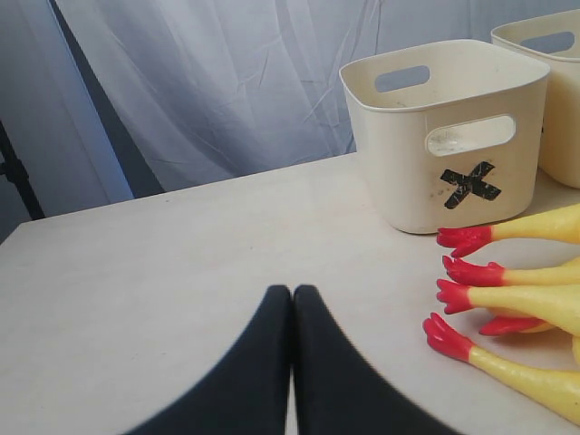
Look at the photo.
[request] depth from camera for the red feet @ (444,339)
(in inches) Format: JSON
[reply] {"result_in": 12.7}
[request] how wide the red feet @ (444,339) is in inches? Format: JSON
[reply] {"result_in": 0.8}
